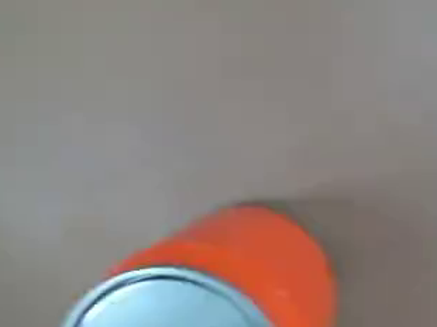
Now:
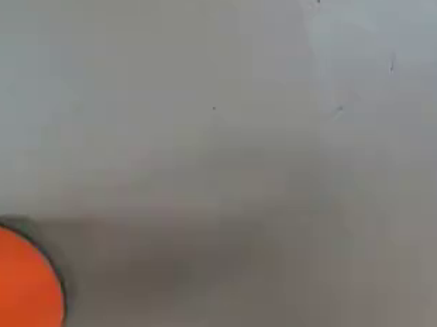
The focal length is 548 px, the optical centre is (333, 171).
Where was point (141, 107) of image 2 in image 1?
[398, 51]
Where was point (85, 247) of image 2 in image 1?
[355, 217]
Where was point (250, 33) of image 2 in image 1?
out of view
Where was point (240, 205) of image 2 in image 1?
out of view
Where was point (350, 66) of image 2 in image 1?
out of view
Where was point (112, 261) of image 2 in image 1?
[386, 228]
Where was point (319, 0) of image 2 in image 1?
out of view
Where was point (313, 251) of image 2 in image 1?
out of view
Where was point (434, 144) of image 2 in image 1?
out of view
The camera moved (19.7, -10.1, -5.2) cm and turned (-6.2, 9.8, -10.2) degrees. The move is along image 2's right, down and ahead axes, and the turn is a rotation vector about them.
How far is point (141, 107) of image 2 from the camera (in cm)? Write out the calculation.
Same point in image 1: (398, 51)
Lens distortion: small
Corrected for the turn = (398, 51) rotated by (6.2, -9.8, 10.2) degrees = (331, -6)
Parallax in x = 331 − 141 = 190 px
Pixels from centre = 331 − 333 = -2 px
Depth = (focal length × move right − pixels from centre × move ahead) ÷ parallax = (548 × 19.7 − (-2) × (-5.2)) ÷ 190 = (10795.6 − 10.4) ÷ 190 = 10785.2 ÷ 190 = 56.8 cm
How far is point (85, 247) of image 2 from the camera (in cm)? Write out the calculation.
Same point in image 1: (355, 217)
Lens distortion: small
Corrected for the turn = (355, 217) rotated by (6.2, -9.8, 10.2) degrees = (258, 153)
Parallax in x = 258 − 85 = 173 px
Pixels from centre = 258 − 333 = -75 px
Depth = (focal length × move right − pixels from centre × move ahead) ÷ parallax = (548 × 19.7 − (-75) × (-5.2)) ÷ 173 = (10795.6 − 390) ÷ 173 = 10405.6 ÷ 173 = 60.1 cm
